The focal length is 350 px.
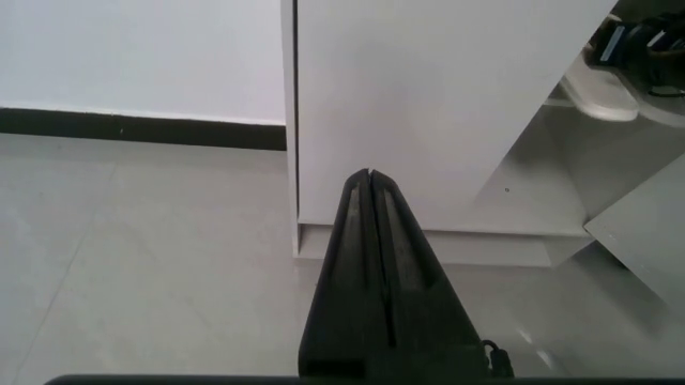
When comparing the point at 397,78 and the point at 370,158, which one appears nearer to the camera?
the point at 397,78

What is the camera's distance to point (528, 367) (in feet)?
1.586

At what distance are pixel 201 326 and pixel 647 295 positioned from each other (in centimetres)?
68.8

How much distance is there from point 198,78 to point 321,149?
0.307 metres

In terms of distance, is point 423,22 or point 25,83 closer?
point 423,22

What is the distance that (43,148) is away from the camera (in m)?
0.592

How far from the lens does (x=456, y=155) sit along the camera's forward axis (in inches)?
13.36

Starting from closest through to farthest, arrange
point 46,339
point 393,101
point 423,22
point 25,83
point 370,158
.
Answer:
point 423,22, point 393,101, point 370,158, point 46,339, point 25,83

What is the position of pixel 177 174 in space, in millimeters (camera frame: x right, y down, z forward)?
(-273, -35, 588)

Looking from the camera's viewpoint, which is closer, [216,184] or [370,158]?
[370,158]

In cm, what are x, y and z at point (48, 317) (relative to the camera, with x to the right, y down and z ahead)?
(-38.0, 15.9, 45.5)

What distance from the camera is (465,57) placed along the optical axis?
0.254 meters

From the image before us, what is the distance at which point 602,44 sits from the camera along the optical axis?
29.9 cm

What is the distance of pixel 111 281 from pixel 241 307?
185 millimetres

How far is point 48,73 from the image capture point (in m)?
0.518

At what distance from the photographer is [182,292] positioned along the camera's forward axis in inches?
19.25

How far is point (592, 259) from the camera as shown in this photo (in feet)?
1.908

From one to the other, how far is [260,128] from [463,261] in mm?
399

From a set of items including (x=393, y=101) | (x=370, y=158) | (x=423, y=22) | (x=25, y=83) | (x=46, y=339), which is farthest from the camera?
(x=25, y=83)

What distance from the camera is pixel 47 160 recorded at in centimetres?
58.0

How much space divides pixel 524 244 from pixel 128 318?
0.599 meters

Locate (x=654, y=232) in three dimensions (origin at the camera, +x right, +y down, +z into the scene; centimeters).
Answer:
(35.8, 4.2, 39.1)

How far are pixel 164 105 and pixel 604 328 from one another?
76.7 cm
